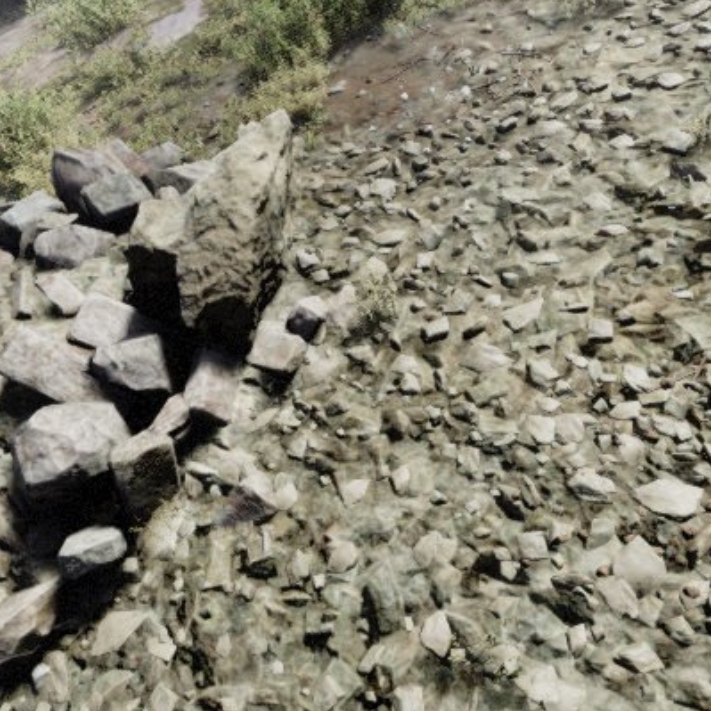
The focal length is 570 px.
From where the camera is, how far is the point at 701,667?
2006 mm

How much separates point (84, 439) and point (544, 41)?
4.36m

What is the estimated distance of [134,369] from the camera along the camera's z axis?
321 cm

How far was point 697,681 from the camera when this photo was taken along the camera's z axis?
1983 millimetres

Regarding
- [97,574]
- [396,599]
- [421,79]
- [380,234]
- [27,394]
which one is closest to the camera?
[396,599]

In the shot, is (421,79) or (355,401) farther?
(421,79)

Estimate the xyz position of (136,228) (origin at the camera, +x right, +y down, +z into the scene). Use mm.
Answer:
(-1173, -657, 3134)

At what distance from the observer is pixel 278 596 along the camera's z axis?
2.68 meters

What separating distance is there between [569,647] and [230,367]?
2.31 m

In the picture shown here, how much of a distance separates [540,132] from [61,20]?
8059mm

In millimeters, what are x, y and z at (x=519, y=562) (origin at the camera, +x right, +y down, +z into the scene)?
(714, 909, 2406)

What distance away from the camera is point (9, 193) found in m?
6.35

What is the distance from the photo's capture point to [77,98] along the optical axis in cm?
727

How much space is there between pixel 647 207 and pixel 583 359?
3.54ft

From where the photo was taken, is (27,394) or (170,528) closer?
(170,528)

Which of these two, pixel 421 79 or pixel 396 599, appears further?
pixel 421 79

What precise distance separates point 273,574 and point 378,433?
908 mm

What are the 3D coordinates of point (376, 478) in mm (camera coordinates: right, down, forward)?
(108, 640, 2868)

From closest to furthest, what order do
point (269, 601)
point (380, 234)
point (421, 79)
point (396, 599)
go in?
point (396, 599) → point (269, 601) → point (380, 234) → point (421, 79)

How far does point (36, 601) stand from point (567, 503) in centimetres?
270

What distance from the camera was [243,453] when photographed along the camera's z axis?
3248 millimetres

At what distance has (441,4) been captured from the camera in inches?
217

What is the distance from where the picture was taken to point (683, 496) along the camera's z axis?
236 cm
